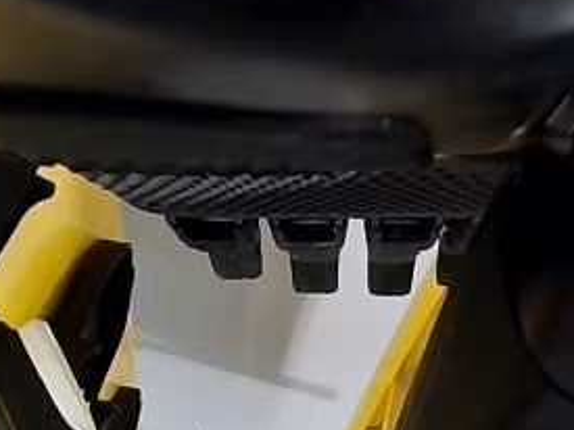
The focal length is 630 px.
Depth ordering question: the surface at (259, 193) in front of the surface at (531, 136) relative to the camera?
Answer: no
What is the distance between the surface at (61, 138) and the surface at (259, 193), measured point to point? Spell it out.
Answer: one inch
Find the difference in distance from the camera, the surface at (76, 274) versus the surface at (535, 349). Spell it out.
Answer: twenty-one inches
